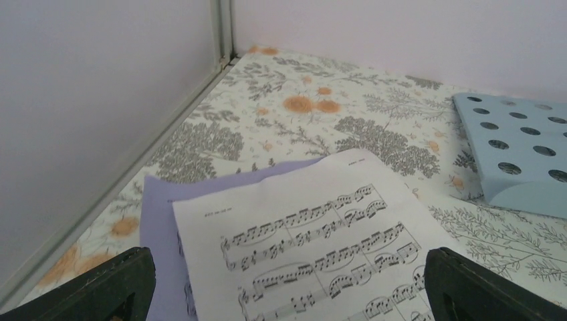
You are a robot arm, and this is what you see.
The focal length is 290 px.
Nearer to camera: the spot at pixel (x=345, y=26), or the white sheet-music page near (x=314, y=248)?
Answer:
The white sheet-music page near (x=314, y=248)
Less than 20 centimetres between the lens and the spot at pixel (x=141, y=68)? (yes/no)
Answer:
No
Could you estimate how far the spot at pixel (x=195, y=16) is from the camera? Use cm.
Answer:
41.9 centimetres
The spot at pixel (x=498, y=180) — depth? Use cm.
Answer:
27.7 centimetres
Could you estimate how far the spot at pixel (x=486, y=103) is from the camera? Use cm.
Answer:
41.3 centimetres
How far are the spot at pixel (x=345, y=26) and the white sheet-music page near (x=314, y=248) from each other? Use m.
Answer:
0.359 metres
